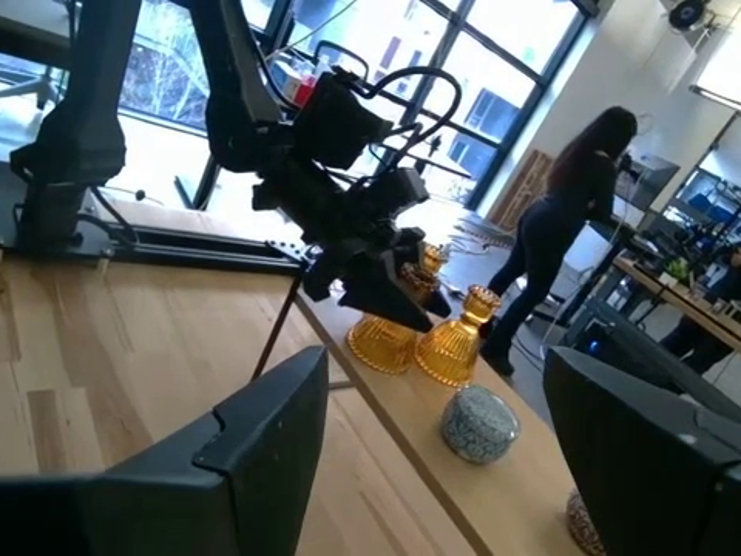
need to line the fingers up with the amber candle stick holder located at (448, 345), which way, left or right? Right, that's it.
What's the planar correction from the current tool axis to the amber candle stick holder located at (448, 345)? The gripper should go 3.9 cm to the right and 18.2 cm down.
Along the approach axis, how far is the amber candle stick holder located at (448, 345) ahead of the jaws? Roughly 35.3 cm.
